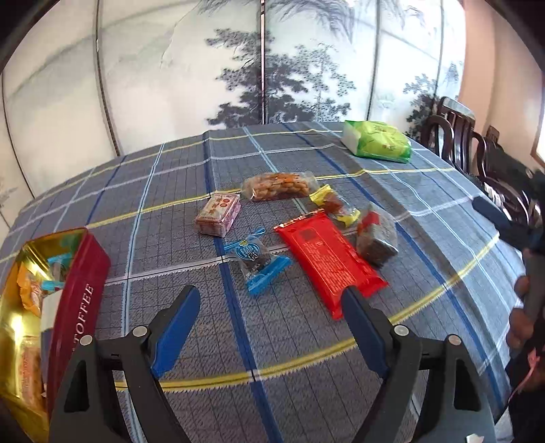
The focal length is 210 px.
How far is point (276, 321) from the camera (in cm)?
15.4
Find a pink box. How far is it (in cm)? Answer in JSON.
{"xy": [218, 213], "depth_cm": 20.7}
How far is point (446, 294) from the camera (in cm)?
15.8
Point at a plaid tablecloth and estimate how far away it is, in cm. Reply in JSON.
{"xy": [307, 340], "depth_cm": 14.2}
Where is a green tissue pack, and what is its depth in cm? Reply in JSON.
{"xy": [377, 139], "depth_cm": 33.8}
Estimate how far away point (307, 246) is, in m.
0.192
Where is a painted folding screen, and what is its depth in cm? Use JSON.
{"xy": [238, 68], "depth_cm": 47.5}
